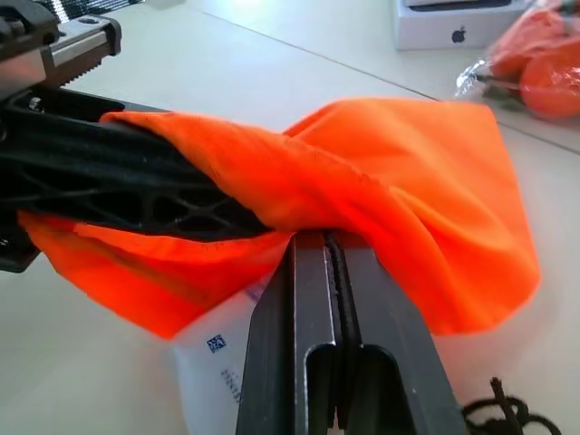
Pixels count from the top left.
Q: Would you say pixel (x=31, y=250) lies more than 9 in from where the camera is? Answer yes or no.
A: No.
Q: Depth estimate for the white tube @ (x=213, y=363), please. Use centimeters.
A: Approx. 10.6 cm.
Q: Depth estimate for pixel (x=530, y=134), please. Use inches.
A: Approx. 7.8 in.
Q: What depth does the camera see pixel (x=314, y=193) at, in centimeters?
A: Approx. 8.2 cm.
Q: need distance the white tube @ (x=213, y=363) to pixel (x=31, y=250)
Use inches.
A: Approx. 2.4 in.
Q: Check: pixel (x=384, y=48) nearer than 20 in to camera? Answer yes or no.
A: Yes.
